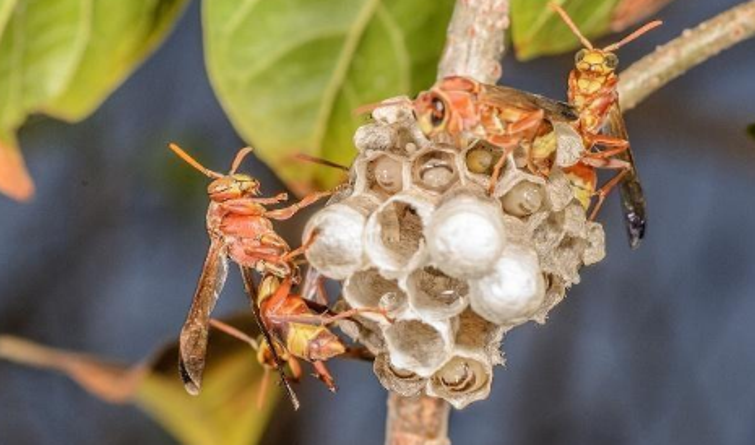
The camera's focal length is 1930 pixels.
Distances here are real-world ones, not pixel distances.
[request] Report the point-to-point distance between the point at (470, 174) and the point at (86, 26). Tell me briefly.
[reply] Close to 0.052 m.
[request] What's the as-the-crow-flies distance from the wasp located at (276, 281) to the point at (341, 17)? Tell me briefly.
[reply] approx 0.042 m
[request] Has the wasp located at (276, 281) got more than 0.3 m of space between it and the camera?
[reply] No.
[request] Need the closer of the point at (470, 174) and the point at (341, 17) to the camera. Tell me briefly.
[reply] Closer: the point at (470, 174)
